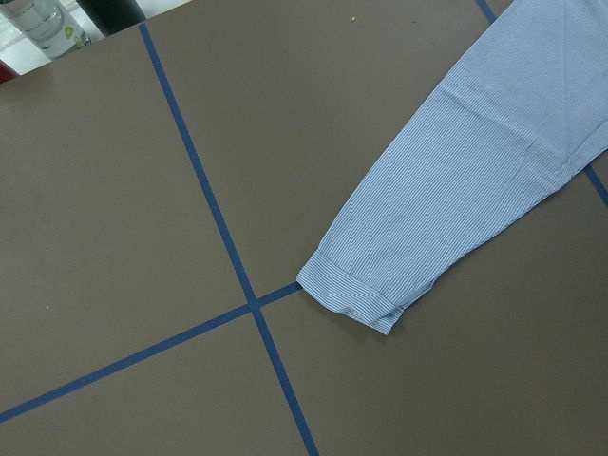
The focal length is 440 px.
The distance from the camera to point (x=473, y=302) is 18.6 in.
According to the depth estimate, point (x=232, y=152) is 20.9 in from the camera.
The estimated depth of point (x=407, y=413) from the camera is 17.8 in.
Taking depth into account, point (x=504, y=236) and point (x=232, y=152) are 12.8 in apart.
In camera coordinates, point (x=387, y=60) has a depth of 21.3 in.
